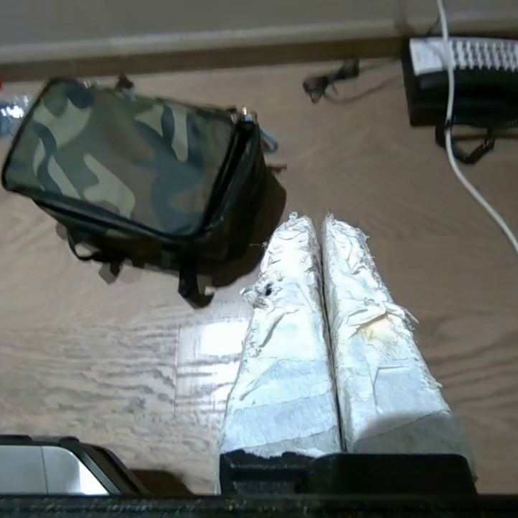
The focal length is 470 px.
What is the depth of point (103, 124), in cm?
64.2
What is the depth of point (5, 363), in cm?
70.7
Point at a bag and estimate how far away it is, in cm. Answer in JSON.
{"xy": [139, 166], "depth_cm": 61.9}
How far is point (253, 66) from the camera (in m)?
0.880
